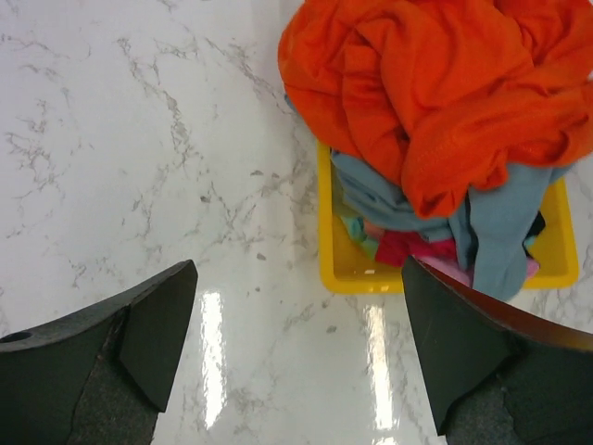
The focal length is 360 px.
Best lateral move for the gripper to line up with the orange t-shirt @ x=445, y=93: right.
Compared with the jaws, the light blue t-shirt @ x=500, y=233 is further to the right in the image.
In this shot, the vertical image direction of the light blue t-shirt @ x=500, y=233 with respect to the orange t-shirt @ x=445, y=93 is down.
